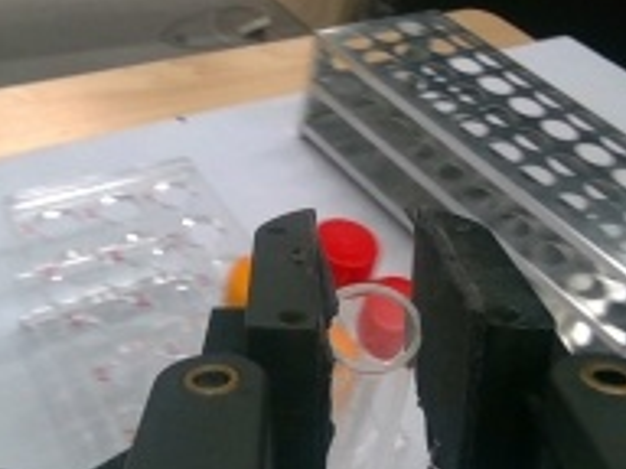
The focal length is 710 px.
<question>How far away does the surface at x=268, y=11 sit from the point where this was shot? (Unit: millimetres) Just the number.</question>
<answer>2205</answer>
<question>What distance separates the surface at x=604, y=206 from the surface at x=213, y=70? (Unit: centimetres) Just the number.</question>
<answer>32.0</answer>
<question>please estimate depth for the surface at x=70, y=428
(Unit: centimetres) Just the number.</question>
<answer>27.5</answer>
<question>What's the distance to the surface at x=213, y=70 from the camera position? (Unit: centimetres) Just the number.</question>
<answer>54.2</answer>
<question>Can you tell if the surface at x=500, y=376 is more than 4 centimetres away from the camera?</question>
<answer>Yes</answer>
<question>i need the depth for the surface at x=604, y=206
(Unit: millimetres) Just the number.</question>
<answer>328</answer>
